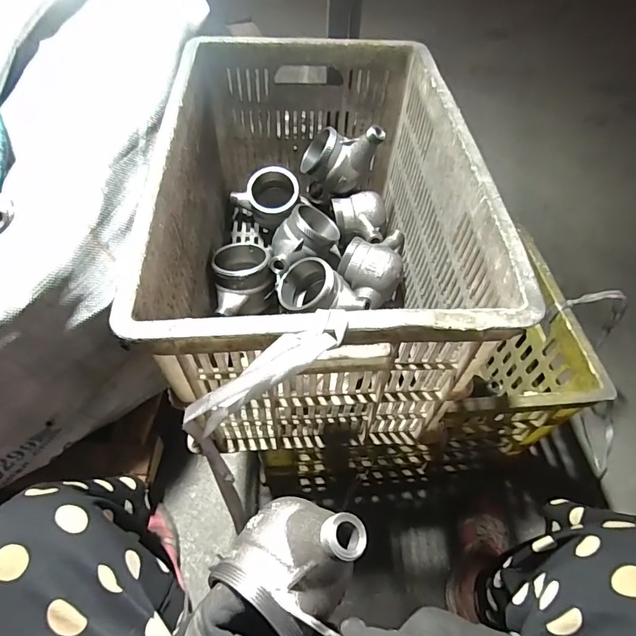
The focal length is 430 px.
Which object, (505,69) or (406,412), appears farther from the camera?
(505,69)

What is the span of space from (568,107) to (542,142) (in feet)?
0.571

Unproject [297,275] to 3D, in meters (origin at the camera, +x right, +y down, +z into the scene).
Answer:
(-0.028, -0.058, 0.583)

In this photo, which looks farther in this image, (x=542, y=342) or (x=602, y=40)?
(x=602, y=40)

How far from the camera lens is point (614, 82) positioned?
1673 millimetres

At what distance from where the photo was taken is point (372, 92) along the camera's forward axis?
0.628 meters

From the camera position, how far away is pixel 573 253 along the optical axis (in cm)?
118.5

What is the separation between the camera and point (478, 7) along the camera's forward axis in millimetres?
1722

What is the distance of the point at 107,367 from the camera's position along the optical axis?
0.574m

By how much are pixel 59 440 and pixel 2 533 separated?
28.0 cm

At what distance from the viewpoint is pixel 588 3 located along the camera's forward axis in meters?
1.630

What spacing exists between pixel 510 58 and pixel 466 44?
0.628 feet

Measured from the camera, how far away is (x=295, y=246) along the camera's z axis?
59.8cm

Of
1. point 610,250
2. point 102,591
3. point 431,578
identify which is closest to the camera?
point 102,591

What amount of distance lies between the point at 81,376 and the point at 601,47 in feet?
6.965

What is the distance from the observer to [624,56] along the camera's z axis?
1.646m

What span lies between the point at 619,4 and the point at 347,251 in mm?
1844

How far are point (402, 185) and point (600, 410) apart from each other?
0.659 meters

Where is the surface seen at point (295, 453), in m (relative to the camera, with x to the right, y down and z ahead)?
(-0.037, 0.217, 0.681)

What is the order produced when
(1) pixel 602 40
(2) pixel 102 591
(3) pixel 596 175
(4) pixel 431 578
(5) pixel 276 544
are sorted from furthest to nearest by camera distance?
(1) pixel 602 40, (3) pixel 596 175, (4) pixel 431 578, (2) pixel 102 591, (5) pixel 276 544

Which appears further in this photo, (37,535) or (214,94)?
(214,94)

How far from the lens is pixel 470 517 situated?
2.447 ft

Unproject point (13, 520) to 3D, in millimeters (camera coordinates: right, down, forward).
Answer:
(-249, 165, 348)
